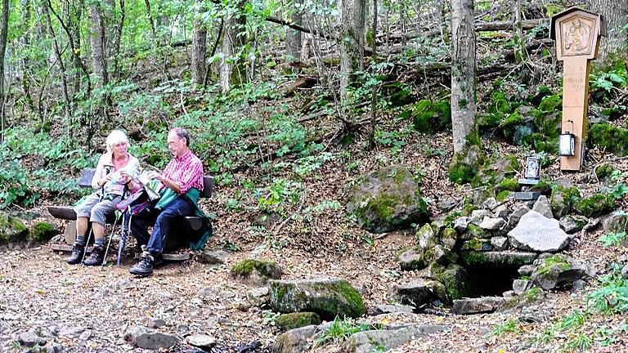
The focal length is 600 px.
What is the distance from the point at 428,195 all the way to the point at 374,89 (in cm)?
218

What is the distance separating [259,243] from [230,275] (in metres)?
1.26

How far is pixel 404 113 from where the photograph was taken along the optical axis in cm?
1092

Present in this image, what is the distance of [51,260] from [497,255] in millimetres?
4989

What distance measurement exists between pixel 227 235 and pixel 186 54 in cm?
1012

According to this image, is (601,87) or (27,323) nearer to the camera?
(27,323)

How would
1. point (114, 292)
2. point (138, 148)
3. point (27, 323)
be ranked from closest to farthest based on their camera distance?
point (27, 323) → point (114, 292) → point (138, 148)

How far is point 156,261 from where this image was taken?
21.1 feet

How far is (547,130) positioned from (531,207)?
232 cm

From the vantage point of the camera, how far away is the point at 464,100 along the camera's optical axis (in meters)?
8.88

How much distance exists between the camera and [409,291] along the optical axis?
6.03 m

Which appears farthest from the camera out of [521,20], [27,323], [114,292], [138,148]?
[521,20]

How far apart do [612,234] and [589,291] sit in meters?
1.25

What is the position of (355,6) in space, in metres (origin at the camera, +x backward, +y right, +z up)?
(-10.73, 0.74, 3.07)

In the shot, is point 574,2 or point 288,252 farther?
point 574,2

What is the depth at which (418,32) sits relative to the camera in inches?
498

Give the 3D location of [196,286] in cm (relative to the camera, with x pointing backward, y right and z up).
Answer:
(-582, -114, -107)

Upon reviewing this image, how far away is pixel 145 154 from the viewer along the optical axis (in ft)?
31.0

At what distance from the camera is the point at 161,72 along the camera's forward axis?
14.2 metres

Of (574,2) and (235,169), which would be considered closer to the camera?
(235,169)

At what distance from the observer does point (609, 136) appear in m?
8.34

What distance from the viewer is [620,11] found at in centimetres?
1029

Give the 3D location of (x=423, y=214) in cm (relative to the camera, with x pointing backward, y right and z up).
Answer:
(-784, 143, -50)
